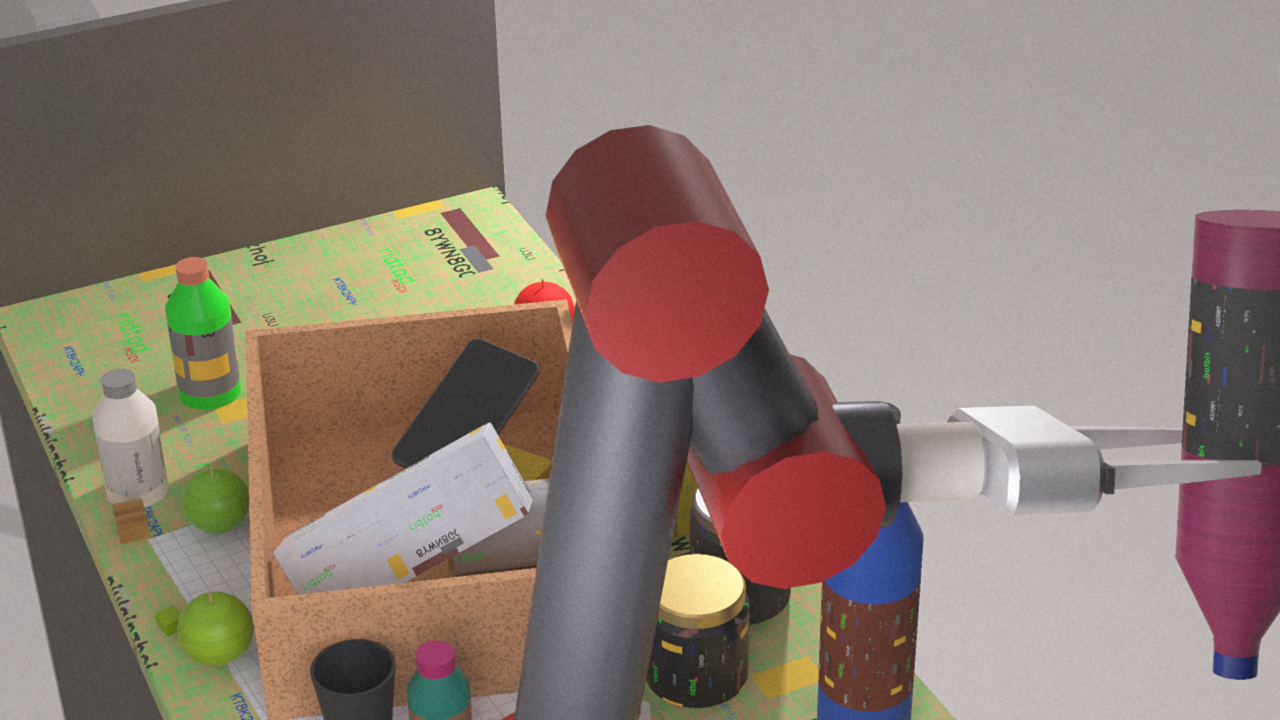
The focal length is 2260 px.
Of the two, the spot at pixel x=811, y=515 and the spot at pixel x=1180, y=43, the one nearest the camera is the spot at pixel x=811, y=515.
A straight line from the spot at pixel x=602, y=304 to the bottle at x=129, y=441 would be 0.90 m long.
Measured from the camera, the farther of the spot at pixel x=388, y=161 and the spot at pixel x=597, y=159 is the spot at pixel x=388, y=161.
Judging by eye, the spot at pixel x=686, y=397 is 1.34 m from the camera.
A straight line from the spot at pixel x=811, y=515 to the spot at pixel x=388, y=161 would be 1.18 m long.
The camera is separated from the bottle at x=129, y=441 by 2.03 m.
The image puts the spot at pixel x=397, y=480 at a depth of 1.88 m.
